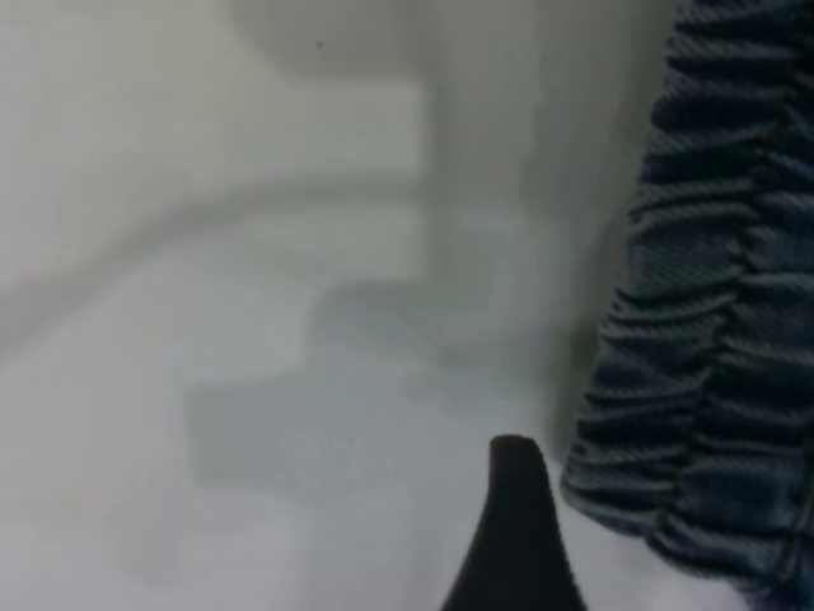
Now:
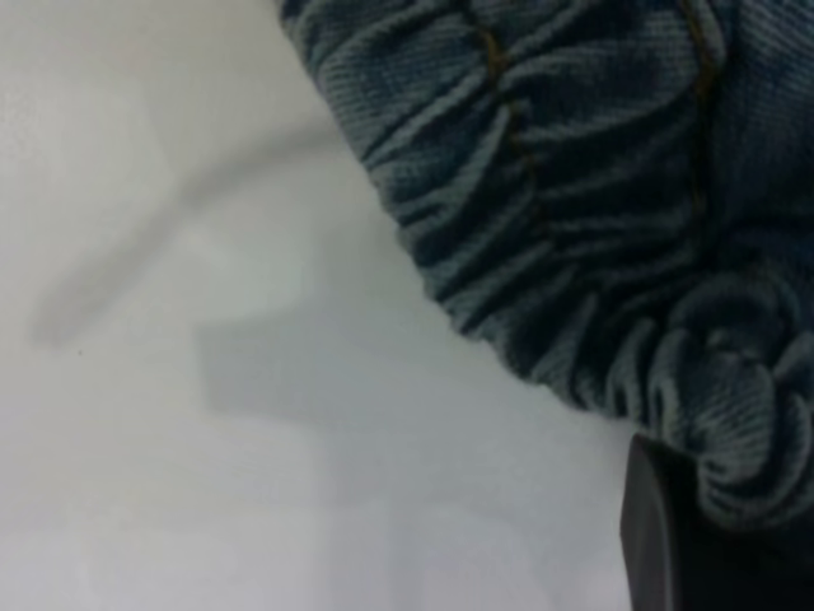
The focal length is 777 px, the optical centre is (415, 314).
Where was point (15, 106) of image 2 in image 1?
out of view
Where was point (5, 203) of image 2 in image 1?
out of view
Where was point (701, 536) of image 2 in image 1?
on the gripper
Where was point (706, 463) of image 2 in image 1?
on the gripper
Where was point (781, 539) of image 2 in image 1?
on the gripper
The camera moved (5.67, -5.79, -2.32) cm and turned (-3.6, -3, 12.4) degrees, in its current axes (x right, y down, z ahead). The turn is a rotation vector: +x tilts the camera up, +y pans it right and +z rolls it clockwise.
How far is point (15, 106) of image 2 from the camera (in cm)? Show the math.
In image 1: out of view, so can't triangulate
Estimated depth ≈ 14.4 cm
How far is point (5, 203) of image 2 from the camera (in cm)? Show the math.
In image 1: out of view, so can't triangulate
Estimated depth ≈ 14.8 cm
